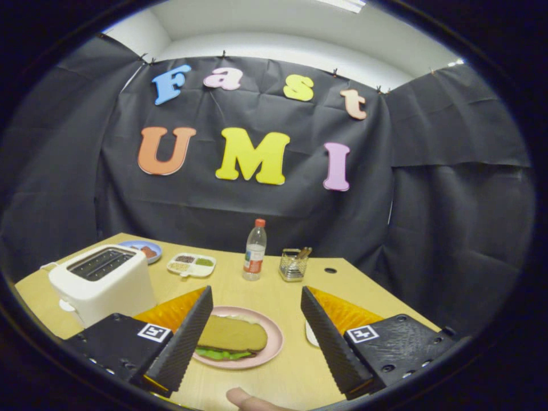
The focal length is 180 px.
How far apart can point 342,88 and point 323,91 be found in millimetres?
189

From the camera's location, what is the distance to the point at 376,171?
3.253 ft

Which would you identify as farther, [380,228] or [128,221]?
[380,228]

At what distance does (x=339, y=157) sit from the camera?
0.98 meters

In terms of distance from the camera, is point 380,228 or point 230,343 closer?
point 230,343

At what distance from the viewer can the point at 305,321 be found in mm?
358

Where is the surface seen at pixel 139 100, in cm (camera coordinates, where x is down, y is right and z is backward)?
(-77.1, -82.5, -71.0)

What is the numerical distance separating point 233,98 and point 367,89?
1043mm

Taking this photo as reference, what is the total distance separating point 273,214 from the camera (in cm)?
94.1

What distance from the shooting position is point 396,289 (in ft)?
2.58

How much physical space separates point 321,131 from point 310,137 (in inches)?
3.53

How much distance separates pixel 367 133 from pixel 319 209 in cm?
65.8

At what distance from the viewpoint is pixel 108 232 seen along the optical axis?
71.0 centimetres

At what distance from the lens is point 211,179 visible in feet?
2.87

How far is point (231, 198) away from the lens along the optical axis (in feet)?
2.95

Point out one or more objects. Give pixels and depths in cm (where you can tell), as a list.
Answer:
- wire holder (293, 264)
- white toaster (101, 281)
- red cap (261, 224): 56.0 cm
- blue plate (144, 250)
- brown bread slice (232, 335): 26.3 cm
- white divided dish (191, 265): 55.6 cm

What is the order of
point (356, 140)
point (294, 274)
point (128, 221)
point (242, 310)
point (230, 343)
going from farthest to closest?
point (356, 140) > point (128, 221) > point (294, 274) > point (242, 310) > point (230, 343)

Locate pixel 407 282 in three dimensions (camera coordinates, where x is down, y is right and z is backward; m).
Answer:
(0.483, 0.757, -0.730)
